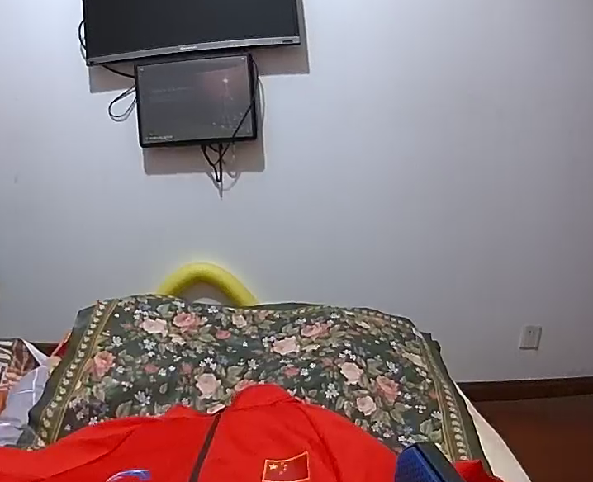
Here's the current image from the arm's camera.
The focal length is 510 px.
Distance of the floral bedspread seen at (275, 355) from camera < 0.58 m?
No.
In terms of depth, which comes first from the camera: the point at (425, 87) or the point at (259, 450)?
The point at (259, 450).
The floral bedspread seen at (275, 355) and the point at (174, 99): distance? A rough figure will do.
About 1.0 m.
